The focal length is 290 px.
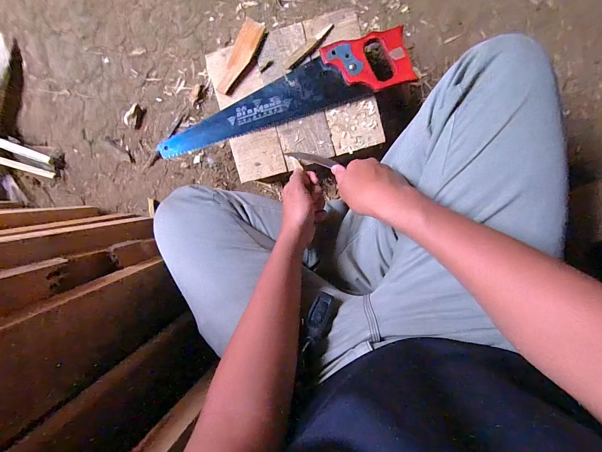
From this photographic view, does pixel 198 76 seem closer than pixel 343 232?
No

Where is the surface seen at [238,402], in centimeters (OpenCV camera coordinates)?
(-6.3, 17.7, 28.9)

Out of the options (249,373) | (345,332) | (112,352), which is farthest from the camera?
(112,352)

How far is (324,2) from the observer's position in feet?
1.882

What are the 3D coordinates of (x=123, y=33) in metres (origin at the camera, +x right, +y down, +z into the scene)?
(-0.370, -0.401, 0.598)

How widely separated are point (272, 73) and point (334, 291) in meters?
0.382

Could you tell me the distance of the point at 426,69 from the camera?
0.581 metres

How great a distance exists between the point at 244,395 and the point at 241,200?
29.1cm

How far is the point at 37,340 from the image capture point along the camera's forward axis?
1.074 ft

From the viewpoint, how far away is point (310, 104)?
0.496 m

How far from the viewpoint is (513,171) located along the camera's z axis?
0.320 meters

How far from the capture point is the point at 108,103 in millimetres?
621

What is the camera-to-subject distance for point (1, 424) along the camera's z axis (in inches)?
11.35

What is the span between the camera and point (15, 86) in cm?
61.6

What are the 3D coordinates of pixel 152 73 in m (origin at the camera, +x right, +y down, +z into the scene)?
(-0.314, -0.322, 0.608)

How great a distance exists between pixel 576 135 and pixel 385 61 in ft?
1.482

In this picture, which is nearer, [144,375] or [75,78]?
[144,375]

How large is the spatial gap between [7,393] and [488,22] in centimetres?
91.8

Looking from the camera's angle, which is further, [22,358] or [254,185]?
[254,185]

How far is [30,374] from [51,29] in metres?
0.683

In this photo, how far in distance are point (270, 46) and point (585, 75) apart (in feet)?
2.009

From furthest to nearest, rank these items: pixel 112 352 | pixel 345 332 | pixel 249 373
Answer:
pixel 112 352
pixel 345 332
pixel 249 373

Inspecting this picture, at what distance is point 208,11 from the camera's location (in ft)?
1.934
